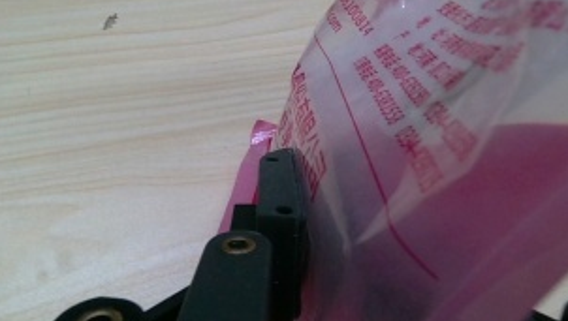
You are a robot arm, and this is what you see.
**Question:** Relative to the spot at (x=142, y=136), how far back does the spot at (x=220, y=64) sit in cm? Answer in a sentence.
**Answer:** The depth gap between the spot at (x=142, y=136) and the farther spot at (x=220, y=64) is 3.4 cm.

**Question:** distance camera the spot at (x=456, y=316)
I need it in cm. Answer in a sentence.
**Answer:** Looking through the camera, the spot at (x=456, y=316) is about 5.4 cm away.

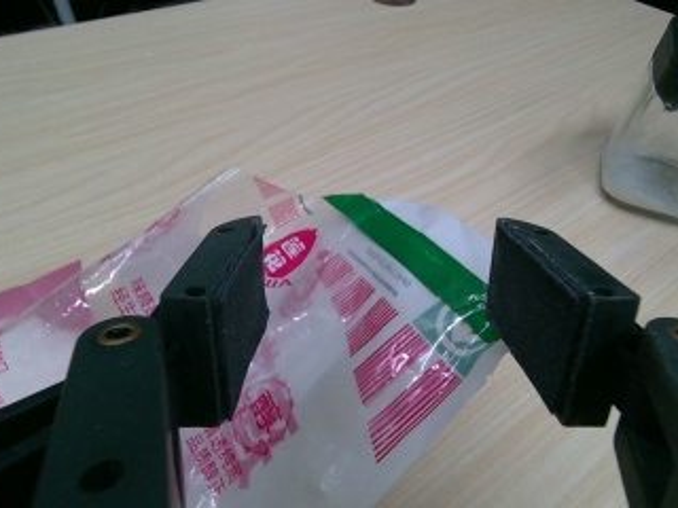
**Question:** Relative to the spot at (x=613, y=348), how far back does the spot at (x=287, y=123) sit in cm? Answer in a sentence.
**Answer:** The depth gap between the spot at (x=613, y=348) and the farther spot at (x=287, y=123) is 24.2 cm.

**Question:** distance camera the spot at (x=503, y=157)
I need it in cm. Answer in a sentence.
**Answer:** Looking through the camera, the spot at (x=503, y=157) is about 29.9 cm away.

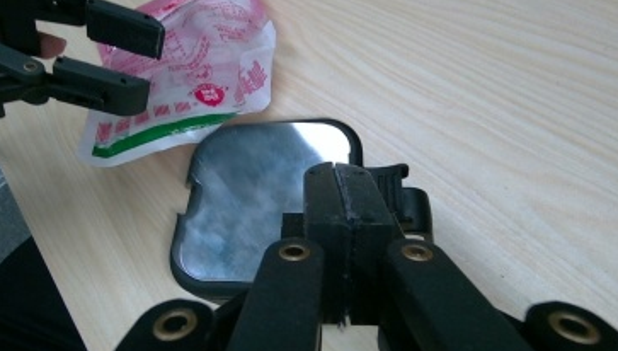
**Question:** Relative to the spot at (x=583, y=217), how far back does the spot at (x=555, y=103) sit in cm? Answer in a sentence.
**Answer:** The depth gap between the spot at (x=583, y=217) and the farther spot at (x=555, y=103) is 3.5 cm.

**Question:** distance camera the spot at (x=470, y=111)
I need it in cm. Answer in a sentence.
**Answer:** Looking through the camera, the spot at (x=470, y=111) is about 24.7 cm away.

